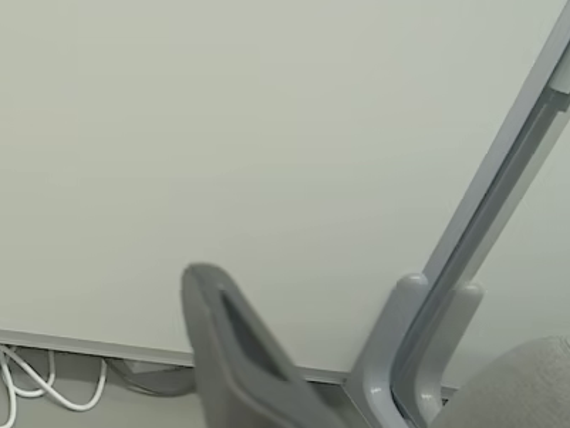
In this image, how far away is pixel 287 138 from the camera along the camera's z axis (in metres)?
0.782

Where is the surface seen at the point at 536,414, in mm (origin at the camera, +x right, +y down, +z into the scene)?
(196, 162, 630)

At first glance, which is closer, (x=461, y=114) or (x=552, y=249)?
(x=461, y=114)

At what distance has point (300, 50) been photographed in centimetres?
73.9

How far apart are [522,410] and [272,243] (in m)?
0.312

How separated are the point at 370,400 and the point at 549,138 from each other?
378mm

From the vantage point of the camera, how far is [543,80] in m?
0.859

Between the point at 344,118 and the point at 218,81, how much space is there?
150mm

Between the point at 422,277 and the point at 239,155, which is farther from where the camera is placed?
the point at 422,277

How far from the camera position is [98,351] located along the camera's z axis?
83.0cm

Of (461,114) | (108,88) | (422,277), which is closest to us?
(108,88)

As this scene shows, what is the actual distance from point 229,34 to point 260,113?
0.093 meters

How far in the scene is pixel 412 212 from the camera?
88.7cm

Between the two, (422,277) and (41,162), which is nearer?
(41,162)

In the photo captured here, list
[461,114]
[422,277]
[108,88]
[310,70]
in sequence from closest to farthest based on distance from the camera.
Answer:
[108,88] → [310,70] → [461,114] → [422,277]

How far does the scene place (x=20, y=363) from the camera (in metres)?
0.822

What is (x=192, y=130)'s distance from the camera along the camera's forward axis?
29.01 inches

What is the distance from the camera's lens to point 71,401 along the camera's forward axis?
0.821m

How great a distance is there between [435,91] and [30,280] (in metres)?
0.486

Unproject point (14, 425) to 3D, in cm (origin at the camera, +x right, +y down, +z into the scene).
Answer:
(-30.3, 24.6, 74.9)

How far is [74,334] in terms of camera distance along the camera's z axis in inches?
31.81

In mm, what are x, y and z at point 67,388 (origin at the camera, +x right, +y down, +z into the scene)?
(-268, 223, 843)

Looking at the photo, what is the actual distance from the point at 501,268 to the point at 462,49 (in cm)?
30.8
